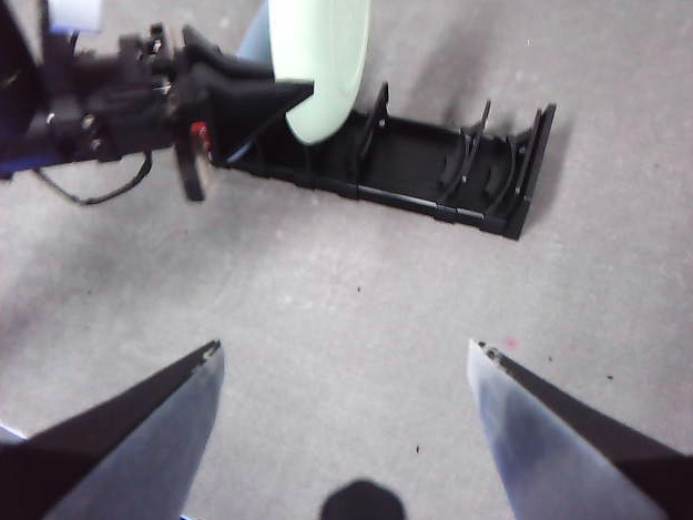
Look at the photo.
What's the camera's distance to the rack near (x=436, y=171)?
[a] 51.7 inches
[b] 33.8 inches
[c] 22.1 inches
[c]
What's the range from the camera to the spot at pixel (x=141, y=363)?
[a] 33.6 inches
[b] 20.4 inches
[b]
Distance of the spot at pixel (x=112, y=22) from the lens?
[a] 56.6 inches
[b] 30.0 inches
[c] 106.8 inches
[d] 201.3 inches
[b]
From the camera, how far is the spot at pixel (x=67, y=320)?
[a] 5.2 inches
[b] 10.6 inches
[c] 2.5 inches
[d] 21.7 inches
[d]
what is the distance from camera to the spot at pixel (x=59, y=22) minus the distance to the spot at pixel (x=91, y=499)
[a] 15.7 inches
[b] 9.6 inches
[b]
So which is further, the spot at pixel (x=391, y=333) or the spot at pixel (x=109, y=131)?
[a] the spot at pixel (x=391, y=333)
[b] the spot at pixel (x=109, y=131)
[a]
distance from the spot at pixel (x=112, y=22) to the rack near (x=436, y=171)?
[a] 11.8 inches
[b] 22.1 inches
[c] 6.3 inches
[b]
